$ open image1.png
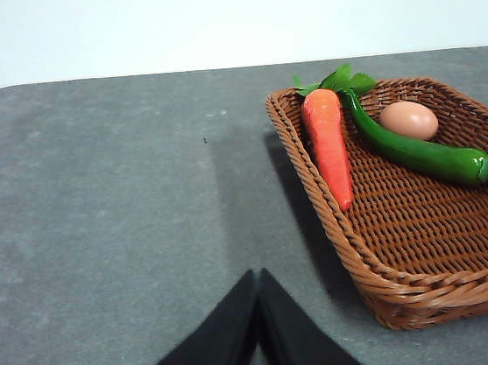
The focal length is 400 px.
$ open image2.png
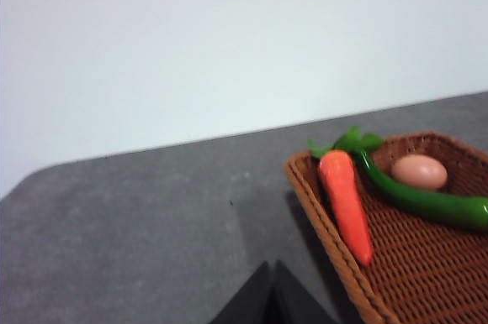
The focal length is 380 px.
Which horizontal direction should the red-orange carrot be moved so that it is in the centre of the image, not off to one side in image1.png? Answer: left
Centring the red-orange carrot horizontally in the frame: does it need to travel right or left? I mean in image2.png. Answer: left
